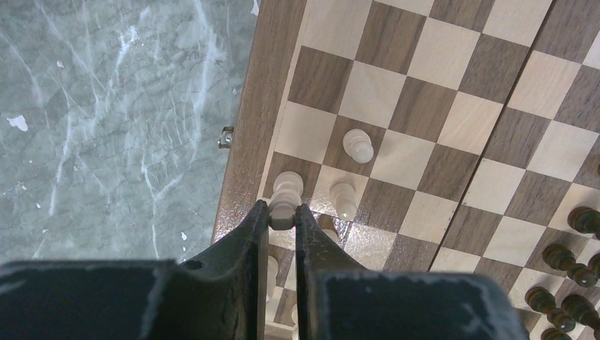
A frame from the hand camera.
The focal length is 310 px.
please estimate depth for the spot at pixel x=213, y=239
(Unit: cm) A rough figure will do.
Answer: 20 cm, roughly.
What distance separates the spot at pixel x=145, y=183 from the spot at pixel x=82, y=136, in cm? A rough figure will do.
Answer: Looks like 5 cm.
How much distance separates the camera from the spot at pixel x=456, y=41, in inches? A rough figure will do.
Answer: Somewhere near 6 in.
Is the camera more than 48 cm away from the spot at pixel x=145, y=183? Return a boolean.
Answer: False
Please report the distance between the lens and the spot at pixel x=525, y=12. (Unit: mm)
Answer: Approximately 159 mm.
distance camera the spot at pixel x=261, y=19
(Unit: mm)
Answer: 165 mm from the camera.
